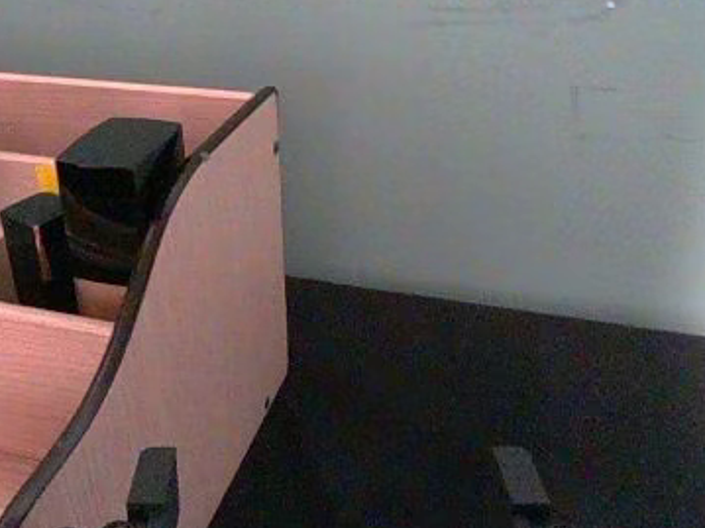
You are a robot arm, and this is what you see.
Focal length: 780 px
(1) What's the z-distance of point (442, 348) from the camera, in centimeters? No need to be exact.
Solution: 38 centimeters
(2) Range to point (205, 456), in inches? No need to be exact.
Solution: 11 inches
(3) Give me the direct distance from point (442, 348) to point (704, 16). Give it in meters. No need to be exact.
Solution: 0.19 meters
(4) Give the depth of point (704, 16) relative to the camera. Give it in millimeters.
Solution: 331 millimeters
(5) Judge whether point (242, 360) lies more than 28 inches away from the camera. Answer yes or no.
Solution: no
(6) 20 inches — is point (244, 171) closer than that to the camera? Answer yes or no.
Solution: yes
